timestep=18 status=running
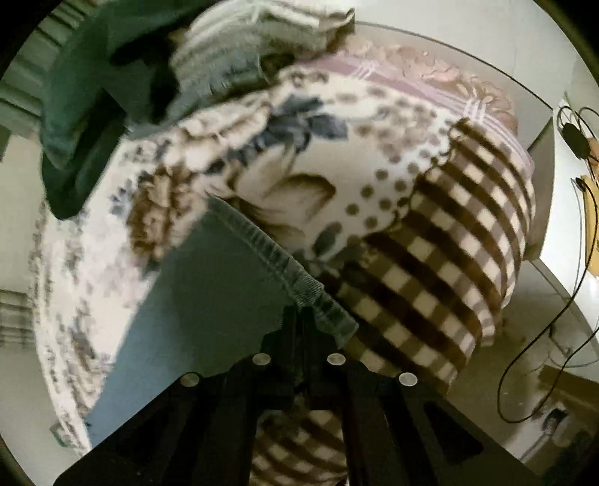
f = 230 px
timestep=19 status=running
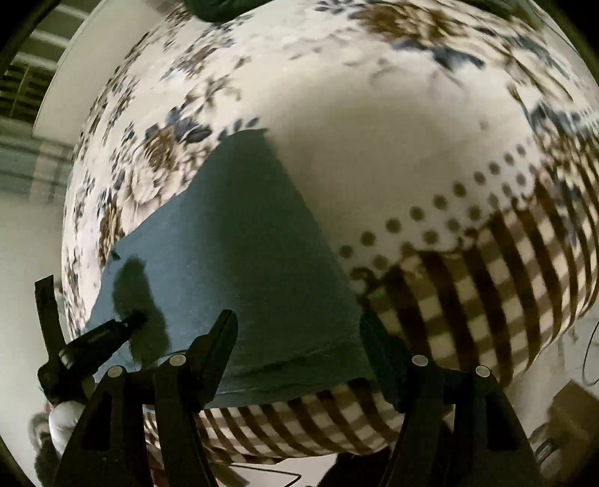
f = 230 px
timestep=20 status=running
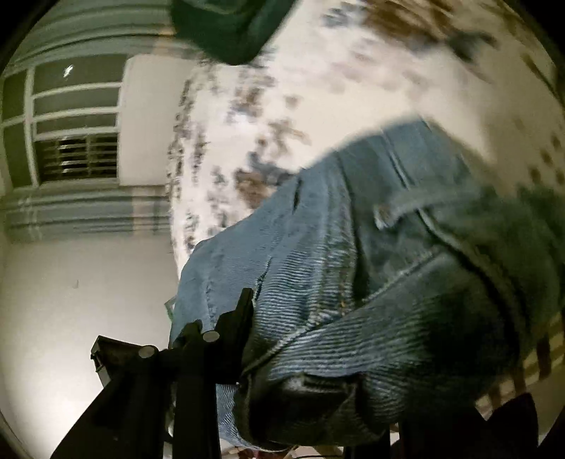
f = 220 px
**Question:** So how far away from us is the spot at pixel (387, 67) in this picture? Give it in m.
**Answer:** 0.191m

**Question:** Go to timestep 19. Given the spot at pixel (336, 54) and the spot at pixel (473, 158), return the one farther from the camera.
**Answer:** the spot at pixel (336, 54)

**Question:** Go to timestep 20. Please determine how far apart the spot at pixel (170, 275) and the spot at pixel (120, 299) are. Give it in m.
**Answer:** 0.681m

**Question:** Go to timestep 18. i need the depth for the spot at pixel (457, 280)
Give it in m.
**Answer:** 0.153m

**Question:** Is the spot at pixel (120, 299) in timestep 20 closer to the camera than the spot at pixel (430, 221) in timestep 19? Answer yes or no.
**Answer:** no

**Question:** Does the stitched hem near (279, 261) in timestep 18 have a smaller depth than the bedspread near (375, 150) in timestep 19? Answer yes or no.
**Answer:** no

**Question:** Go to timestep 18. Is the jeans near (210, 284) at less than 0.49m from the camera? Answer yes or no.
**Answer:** yes

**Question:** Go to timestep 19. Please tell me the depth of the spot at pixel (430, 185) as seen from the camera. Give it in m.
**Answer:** 0.147m

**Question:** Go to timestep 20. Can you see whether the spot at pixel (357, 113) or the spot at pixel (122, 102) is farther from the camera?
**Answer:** the spot at pixel (122, 102)

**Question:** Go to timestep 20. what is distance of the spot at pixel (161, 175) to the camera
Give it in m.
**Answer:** 2.005m

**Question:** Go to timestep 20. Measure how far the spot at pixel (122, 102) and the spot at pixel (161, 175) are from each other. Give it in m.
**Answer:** 0.943m

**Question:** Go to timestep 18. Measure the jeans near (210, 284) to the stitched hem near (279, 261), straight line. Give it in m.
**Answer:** 0.084m

